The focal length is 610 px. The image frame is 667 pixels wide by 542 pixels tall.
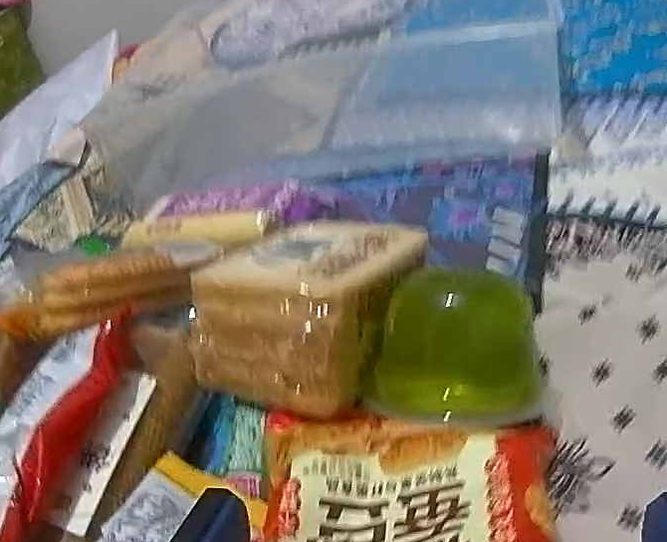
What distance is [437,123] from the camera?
0.292 m

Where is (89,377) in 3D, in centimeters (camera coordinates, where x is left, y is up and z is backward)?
(7.7, -3.1, -18.0)

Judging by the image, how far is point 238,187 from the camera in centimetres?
30.7

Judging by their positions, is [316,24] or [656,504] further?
[316,24]

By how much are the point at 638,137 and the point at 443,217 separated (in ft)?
0.378

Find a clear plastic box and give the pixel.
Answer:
[381,105]

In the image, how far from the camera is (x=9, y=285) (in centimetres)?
24.0

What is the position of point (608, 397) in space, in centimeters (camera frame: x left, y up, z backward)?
(-8.0, -3.6, -16.5)

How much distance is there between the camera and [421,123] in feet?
0.962

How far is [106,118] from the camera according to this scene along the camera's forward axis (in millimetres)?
311

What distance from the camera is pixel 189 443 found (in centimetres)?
21.0

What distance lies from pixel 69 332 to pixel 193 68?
0.333m

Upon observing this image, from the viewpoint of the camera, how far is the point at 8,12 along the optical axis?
58.74 inches

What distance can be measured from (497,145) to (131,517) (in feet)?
0.769

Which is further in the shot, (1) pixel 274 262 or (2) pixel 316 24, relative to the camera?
(2) pixel 316 24

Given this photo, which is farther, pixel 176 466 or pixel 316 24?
pixel 316 24

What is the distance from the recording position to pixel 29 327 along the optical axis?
0.218 metres

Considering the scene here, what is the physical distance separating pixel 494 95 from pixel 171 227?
0.167 meters
